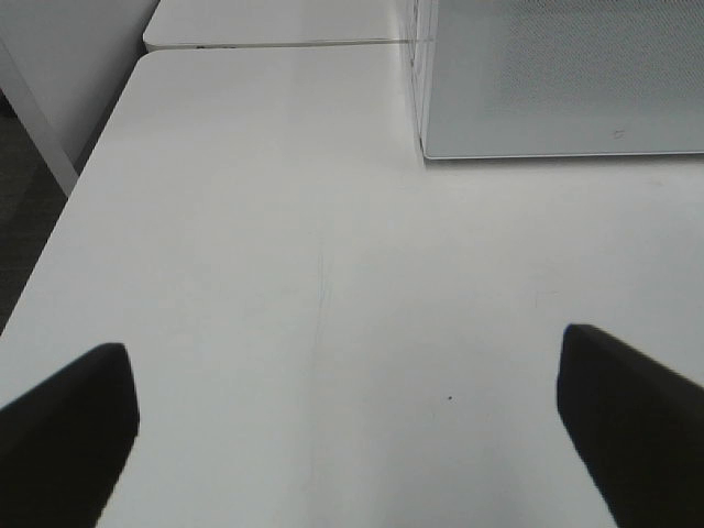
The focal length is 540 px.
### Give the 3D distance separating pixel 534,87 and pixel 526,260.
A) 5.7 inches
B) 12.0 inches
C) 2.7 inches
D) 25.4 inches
A) 5.7 inches

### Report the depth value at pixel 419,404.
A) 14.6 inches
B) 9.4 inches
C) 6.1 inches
A) 14.6 inches

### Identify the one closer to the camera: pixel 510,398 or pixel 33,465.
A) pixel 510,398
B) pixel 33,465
B) pixel 33,465

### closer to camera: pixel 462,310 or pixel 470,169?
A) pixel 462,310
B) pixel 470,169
A) pixel 462,310

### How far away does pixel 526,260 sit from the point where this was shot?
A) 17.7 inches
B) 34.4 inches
A) 17.7 inches

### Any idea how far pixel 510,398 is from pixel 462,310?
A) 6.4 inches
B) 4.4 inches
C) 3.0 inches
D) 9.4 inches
C) 3.0 inches

